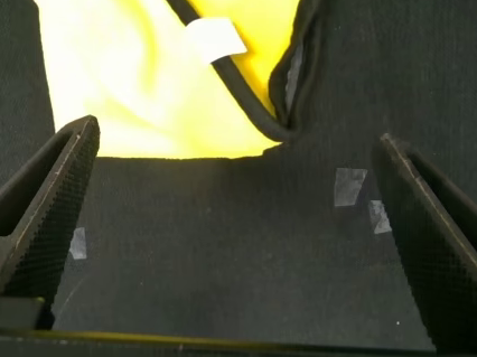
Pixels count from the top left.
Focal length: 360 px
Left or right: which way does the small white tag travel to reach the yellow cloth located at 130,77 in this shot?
Left.
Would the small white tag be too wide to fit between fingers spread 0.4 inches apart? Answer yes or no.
Yes.
